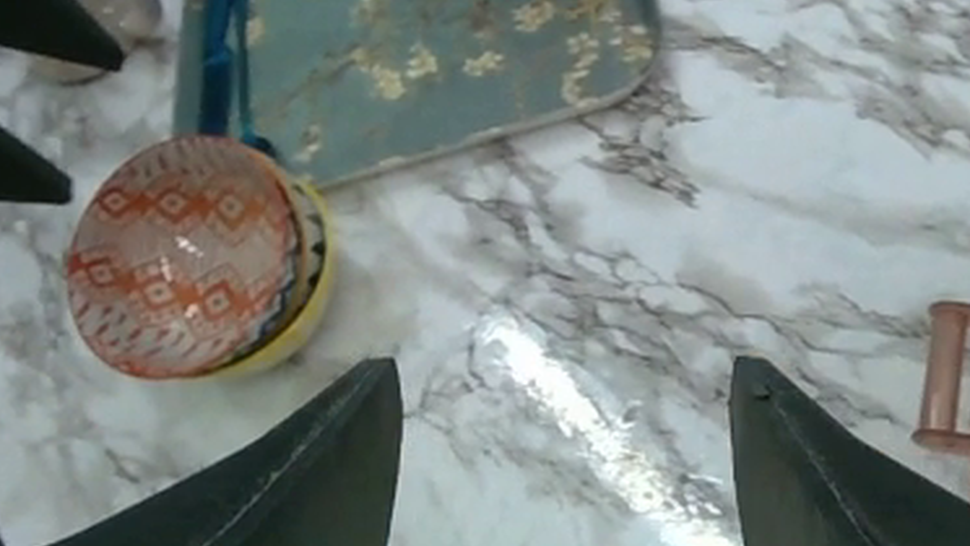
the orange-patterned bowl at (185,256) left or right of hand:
left
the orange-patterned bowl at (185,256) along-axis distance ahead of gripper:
25 centimeters
